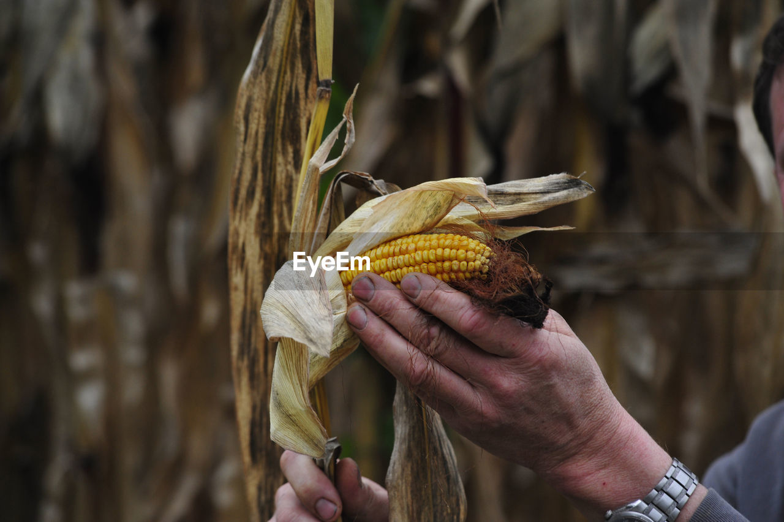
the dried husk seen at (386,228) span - 19.9 centimetres
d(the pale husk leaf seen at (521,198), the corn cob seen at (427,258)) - 7.1 centimetres
